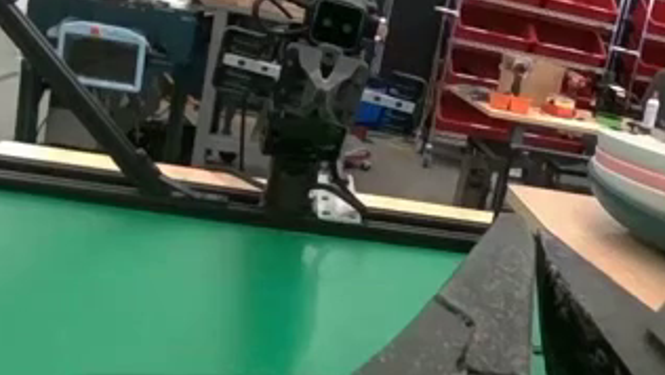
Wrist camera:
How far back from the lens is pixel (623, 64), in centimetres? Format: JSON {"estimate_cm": 383.5}
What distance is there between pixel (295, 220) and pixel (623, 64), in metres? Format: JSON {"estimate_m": 3.639}
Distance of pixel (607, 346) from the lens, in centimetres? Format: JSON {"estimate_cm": 6.5}
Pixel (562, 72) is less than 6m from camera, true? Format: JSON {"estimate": true}
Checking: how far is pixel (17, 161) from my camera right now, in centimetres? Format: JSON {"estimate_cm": 77.7}
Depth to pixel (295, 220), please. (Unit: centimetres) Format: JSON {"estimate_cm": 75.3}
